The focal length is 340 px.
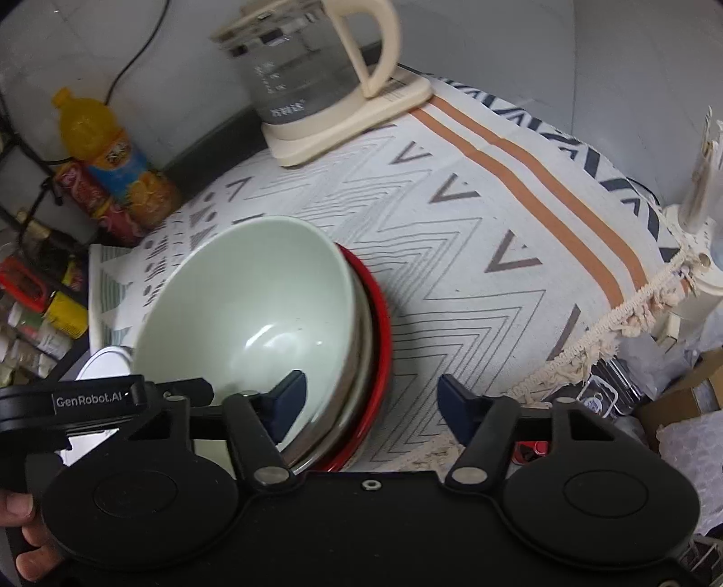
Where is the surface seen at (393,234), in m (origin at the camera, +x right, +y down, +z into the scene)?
(0.019, -0.057, 0.298)

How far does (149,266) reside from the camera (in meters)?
0.413

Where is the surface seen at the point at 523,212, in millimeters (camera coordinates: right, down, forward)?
(133, -75, 270)

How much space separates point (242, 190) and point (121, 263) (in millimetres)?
242

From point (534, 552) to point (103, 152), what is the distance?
21.50 inches

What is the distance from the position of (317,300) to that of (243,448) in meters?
0.117

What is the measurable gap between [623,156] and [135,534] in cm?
111.2

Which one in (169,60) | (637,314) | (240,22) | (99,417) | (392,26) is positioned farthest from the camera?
(169,60)

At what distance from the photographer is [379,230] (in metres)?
0.305

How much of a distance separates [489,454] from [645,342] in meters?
0.731

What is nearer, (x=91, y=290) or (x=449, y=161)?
(x=449, y=161)

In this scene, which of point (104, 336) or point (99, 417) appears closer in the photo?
point (99, 417)

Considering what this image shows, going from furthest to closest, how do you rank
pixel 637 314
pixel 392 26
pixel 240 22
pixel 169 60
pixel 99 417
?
pixel 169 60 > pixel 392 26 > pixel 240 22 > pixel 637 314 > pixel 99 417

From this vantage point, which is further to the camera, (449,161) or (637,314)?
(449,161)

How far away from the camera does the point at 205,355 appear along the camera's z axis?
18.5 cm

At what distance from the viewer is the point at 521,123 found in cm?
32.1

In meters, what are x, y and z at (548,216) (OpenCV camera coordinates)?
(0.155, -0.071, 0.261)

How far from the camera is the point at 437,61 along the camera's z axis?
1.801 ft

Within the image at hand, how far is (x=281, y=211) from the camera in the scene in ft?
1.192

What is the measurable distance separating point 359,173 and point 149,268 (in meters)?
0.325

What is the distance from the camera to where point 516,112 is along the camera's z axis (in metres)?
0.336

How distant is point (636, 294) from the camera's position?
8.48 inches

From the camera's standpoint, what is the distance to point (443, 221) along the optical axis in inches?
11.35
